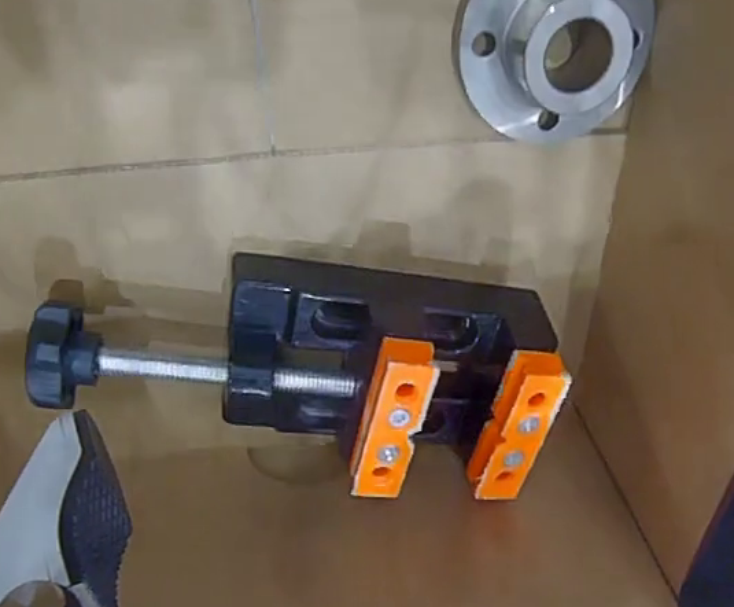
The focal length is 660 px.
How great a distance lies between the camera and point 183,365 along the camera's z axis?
20.6cm

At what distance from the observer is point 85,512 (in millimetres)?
98

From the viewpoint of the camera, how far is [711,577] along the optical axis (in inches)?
3.37

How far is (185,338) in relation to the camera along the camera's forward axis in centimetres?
22.9

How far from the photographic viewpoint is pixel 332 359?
0.212 m

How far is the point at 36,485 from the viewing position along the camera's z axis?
97 mm
